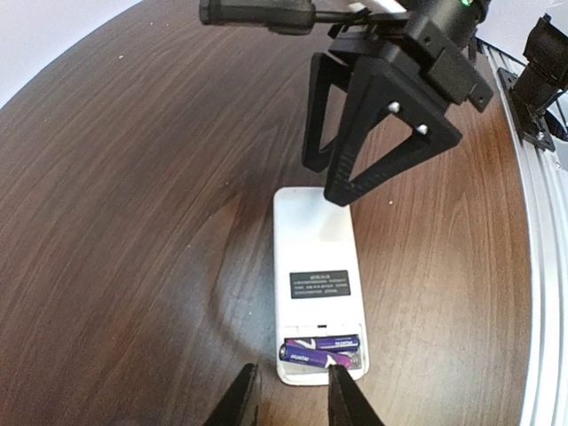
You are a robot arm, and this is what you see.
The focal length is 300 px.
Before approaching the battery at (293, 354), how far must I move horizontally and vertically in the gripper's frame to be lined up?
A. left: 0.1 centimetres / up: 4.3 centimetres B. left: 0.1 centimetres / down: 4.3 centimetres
B
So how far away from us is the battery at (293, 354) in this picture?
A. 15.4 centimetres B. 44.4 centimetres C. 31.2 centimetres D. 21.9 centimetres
A
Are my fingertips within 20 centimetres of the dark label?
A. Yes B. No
A
